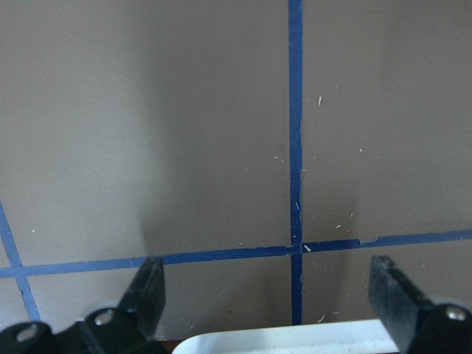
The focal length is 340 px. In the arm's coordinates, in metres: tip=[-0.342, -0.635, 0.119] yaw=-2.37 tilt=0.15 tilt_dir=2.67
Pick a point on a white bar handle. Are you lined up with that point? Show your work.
White bar handle: pixel (295, 340)
Where the gripper would land: (251, 173)
Offset right in the image ≈ 0.010 m
Offset up in the image ≈ -0.025 m
Image right, in the arm's axes = (cos(yaw), sin(yaw)) = (cos(-2.37), sin(-2.37)) = (-0.717, -0.697)
Image up, in the arm's axes = (-sin(yaw), cos(yaw)) = (0.697, -0.717)
Move = offset right * image right + offset up * image up = 0.010 * (-0.717, -0.697) + (-0.025) * (0.697, -0.717) = (-0.025, 0.011) m
Goal = tip + move = (-0.342, -0.635) + (-0.025, 0.011) = (-0.367, -0.624) m
Length of the move = sqrt((-0.025)^2 + 0.011^2) = 0.027 m
Lined up (within 0.02 m)? 0.027 >= 0.02, so no
